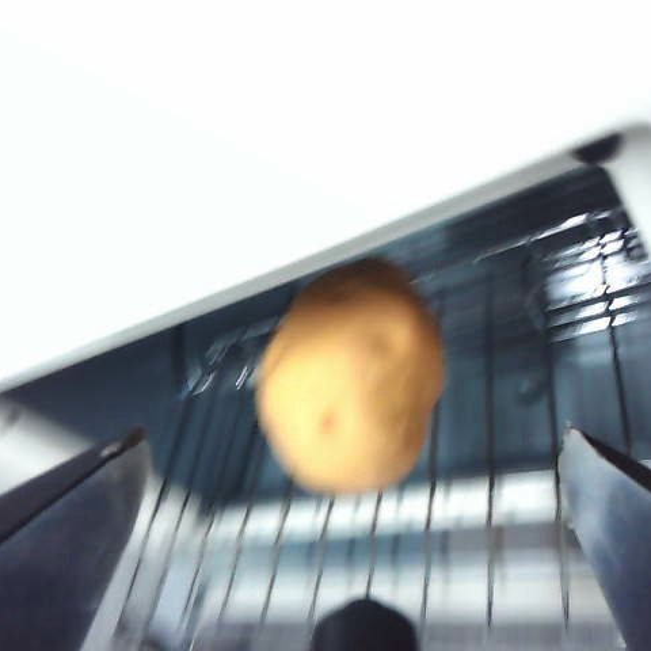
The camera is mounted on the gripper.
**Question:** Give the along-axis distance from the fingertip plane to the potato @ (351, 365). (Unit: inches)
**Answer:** Along where the gripper points, the separation between its tips and the potato @ (351, 365) is 2.3 inches.

